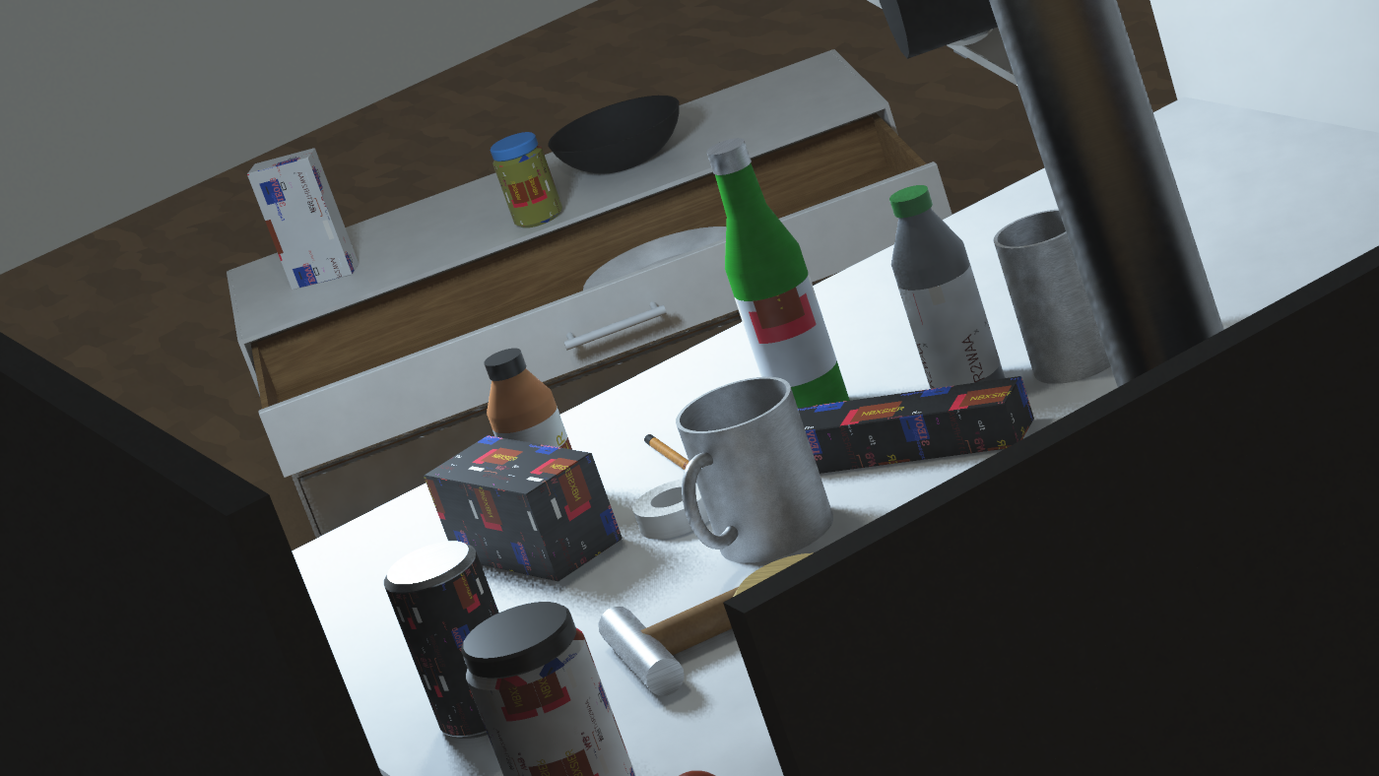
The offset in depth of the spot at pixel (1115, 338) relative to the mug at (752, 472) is -42cm.
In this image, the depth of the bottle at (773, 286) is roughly 250cm.
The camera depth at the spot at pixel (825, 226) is 391cm.
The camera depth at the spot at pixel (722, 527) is 236cm.
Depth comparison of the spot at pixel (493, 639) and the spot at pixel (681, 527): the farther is the spot at pixel (681, 527).
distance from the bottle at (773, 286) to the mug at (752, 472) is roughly 22cm
